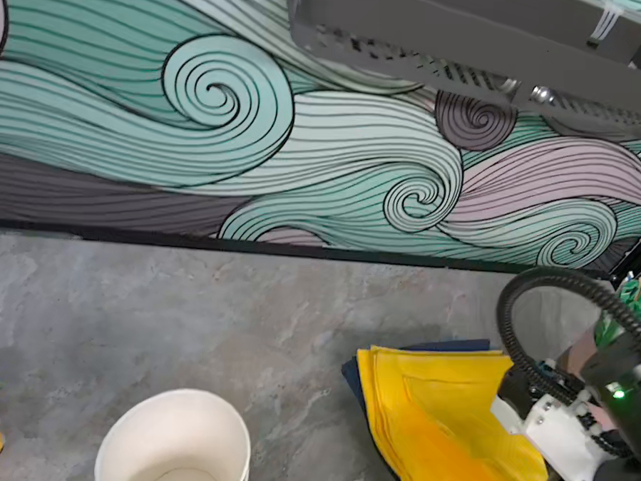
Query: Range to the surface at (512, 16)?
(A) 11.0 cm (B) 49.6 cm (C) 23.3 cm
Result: B
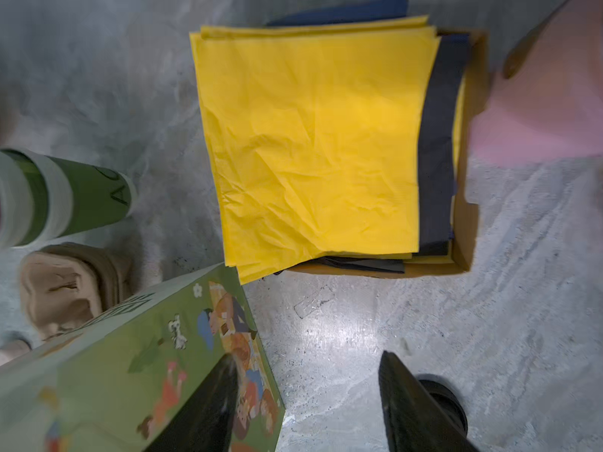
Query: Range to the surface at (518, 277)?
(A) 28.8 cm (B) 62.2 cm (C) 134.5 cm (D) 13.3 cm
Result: A
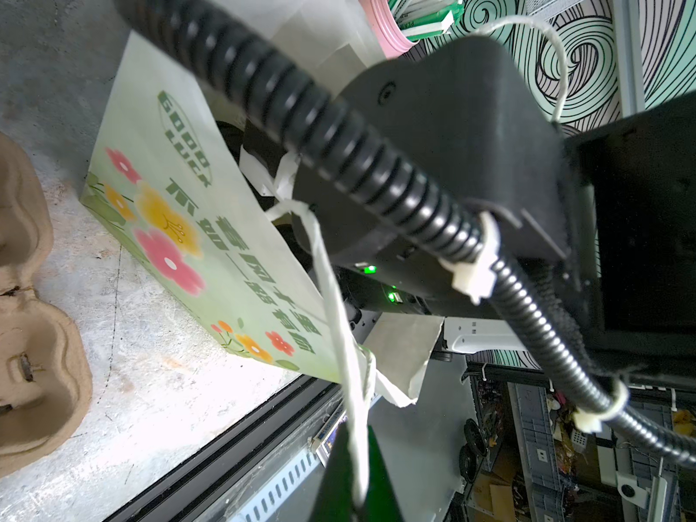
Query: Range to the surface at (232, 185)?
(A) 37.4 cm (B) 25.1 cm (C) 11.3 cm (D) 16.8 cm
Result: C
